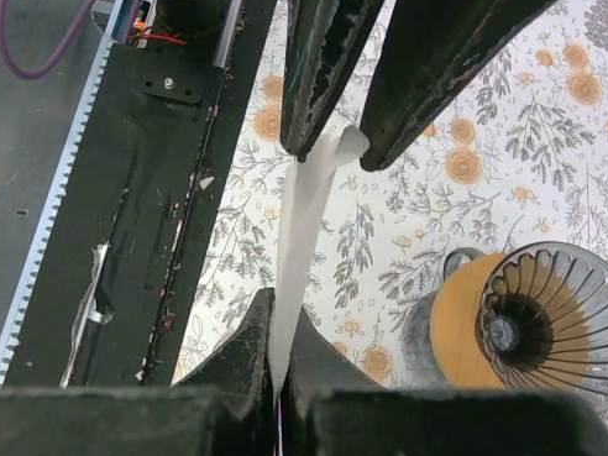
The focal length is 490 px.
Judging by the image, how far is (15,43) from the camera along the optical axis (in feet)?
1.57

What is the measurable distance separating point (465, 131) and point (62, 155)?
1.340ft

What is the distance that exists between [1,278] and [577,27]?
670 millimetres

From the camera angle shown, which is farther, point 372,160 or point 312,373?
point 372,160

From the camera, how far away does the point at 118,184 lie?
1.485 ft

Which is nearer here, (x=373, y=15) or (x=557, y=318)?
(x=373, y=15)

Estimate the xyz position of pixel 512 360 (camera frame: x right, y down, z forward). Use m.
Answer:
(0.154, 0.098, 0.360)

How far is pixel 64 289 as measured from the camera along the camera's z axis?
42.0 centimetres

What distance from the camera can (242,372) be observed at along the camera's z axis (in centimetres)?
8.5

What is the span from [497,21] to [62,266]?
433mm

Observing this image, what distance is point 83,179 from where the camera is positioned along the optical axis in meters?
0.45

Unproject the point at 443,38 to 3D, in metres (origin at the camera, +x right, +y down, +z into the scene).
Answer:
(0.023, -0.031, 0.082)

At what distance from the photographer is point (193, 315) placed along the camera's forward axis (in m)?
0.43

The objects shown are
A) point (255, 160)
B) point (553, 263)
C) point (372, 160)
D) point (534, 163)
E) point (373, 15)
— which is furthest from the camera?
point (534, 163)

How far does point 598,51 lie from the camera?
575 mm

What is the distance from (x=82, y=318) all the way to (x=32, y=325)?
42 millimetres

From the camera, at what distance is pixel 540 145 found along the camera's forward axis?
53.1 centimetres

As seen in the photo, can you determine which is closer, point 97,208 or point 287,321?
point 287,321

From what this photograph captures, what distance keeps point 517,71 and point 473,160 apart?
12.6 centimetres

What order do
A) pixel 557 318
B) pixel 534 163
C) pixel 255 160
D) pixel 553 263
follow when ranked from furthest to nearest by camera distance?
pixel 534 163 → pixel 255 160 → pixel 557 318 → pixel 553 263

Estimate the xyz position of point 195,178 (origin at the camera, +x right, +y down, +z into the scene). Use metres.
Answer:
(-0.106, -0.048, 0.469)

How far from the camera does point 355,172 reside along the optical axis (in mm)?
493
